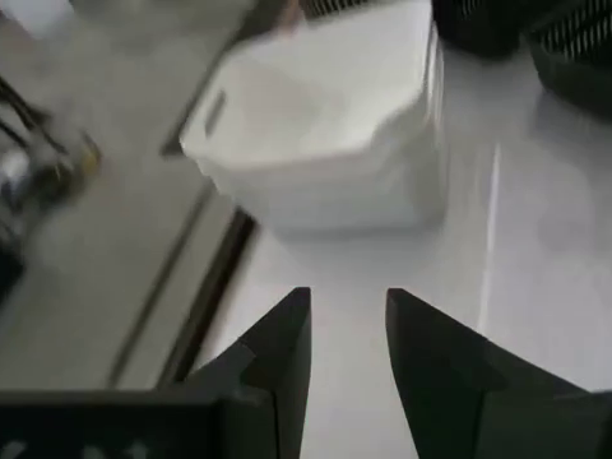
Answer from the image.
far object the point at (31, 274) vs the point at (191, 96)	point at (191, 96)
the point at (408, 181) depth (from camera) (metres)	0.30
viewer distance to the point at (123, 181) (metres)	2.40
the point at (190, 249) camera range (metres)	1.80
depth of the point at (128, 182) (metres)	2.36
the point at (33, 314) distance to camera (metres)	2.02
